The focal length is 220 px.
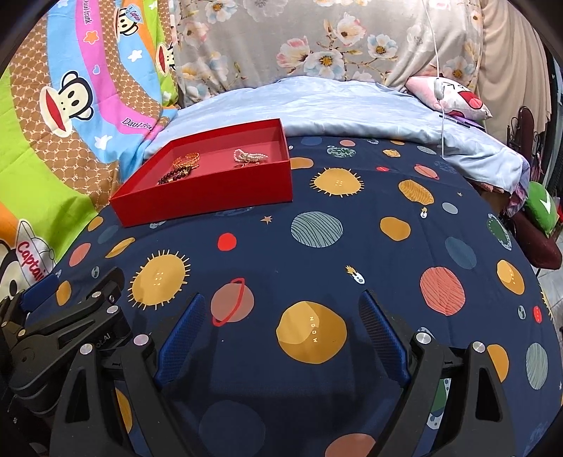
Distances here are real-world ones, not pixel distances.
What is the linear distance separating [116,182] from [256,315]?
0.43 meters

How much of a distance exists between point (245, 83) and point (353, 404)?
1.31 m

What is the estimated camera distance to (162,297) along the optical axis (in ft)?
0.54

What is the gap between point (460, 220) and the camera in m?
0.20

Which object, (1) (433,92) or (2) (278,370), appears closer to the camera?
(2) (278,370)

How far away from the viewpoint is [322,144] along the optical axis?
0.40 m

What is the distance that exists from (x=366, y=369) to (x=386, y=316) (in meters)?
0.06

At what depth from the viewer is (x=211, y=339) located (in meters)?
0.14

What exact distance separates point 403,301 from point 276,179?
16.7 cm

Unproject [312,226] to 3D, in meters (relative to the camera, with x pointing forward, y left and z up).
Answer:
(0.210, -0.030, 0.002)

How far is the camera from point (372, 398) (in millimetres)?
91

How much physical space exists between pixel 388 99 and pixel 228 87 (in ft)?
2.77

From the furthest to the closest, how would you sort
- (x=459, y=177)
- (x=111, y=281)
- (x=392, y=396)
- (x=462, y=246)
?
1. (x=459, y=177)
2. (x=462, y=246)
3. (x=111, y=281)
4. (x=392, y=396)

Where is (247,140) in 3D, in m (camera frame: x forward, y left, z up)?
(0.419, 0.069, 0.181)

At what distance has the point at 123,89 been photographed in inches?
19.60

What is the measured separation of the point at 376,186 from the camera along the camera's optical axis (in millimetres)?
260

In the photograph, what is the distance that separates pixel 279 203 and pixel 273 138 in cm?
23.6

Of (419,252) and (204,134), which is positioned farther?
(204,134)

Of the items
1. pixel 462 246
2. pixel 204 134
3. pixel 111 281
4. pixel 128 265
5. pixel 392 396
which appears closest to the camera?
pixel 392 396

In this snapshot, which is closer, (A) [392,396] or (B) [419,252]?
(A) [392,396]

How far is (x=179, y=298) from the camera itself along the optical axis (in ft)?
0.53

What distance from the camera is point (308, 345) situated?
0.414ft

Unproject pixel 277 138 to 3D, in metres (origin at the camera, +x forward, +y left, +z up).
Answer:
(0.421, 0.008, 0.184)
